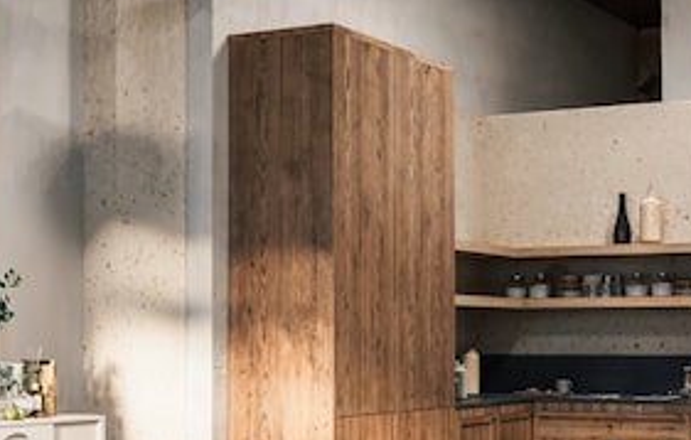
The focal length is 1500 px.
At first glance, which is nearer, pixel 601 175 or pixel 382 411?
pixel 382 411

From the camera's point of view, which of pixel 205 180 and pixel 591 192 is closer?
pixel 205 180

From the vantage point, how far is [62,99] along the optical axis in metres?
8.52

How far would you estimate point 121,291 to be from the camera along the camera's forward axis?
27.9 ft

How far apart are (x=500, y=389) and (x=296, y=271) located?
12.6 feet

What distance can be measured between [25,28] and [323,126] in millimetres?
1727

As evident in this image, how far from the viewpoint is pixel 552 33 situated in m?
13.4

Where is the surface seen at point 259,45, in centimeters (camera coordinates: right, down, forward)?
(-48, -97, 839)

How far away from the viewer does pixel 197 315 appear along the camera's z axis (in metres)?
8.30

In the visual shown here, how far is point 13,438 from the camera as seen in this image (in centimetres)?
700

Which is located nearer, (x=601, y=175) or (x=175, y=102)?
(x=175, y=102)

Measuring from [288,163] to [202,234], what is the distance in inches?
24.6

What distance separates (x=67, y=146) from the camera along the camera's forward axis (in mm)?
8556

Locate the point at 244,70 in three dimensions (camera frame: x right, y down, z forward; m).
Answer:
(-0.56, -0.83, 8.40)

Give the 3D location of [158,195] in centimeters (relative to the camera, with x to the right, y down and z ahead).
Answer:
(-105, -14, 842)

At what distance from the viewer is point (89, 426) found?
7.50m

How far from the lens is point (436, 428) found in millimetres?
9211

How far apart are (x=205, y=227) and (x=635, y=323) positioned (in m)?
4.21

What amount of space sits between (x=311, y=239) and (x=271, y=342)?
24.1 inches

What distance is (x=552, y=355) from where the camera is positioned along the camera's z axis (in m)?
11.5

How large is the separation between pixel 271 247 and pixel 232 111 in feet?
2.64
